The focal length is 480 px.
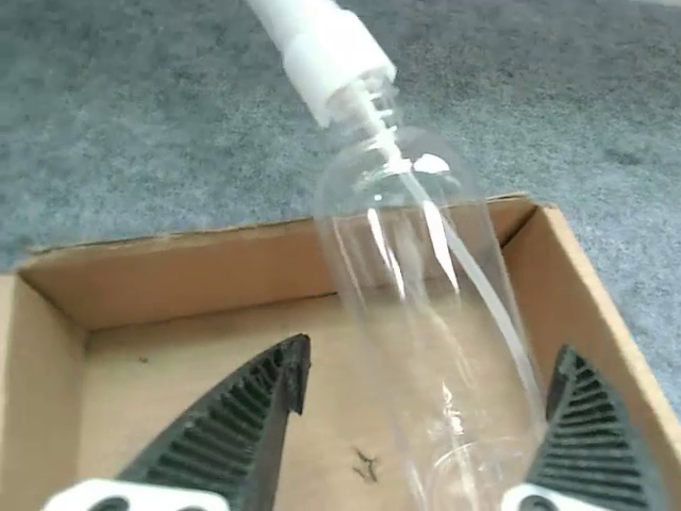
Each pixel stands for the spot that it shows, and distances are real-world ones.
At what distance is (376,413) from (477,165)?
4.65 inches

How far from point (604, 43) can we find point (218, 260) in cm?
25.9

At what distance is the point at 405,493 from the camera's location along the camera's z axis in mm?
140

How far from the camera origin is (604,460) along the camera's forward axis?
3.18 inches

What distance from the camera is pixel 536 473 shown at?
0.080m

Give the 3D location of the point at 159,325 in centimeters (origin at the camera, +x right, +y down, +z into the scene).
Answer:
(-6.1, 2.2, 15.2)

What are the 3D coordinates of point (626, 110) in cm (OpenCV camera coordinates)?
(14.0, -7.4, 24.5)

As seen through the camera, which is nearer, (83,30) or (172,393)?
(172,393)

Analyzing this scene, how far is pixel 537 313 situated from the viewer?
0.155m

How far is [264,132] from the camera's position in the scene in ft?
0.664

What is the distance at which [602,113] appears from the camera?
9.51 inches

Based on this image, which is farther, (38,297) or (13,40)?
(13,40)

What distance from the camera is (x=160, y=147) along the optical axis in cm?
19.1

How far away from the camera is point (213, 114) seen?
203 mm

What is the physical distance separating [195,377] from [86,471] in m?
0.036

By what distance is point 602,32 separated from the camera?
0.278 meters

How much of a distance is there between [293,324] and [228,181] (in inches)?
2.57

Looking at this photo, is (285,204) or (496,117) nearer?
(285,204)

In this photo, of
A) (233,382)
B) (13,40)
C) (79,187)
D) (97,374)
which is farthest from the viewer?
(13,40)

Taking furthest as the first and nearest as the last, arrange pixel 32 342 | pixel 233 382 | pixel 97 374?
pixel 97 374 → pixel 32 342 → pixel 233 382

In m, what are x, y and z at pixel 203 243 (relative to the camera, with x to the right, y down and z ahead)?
(-0.039, -0.003, 0.125)
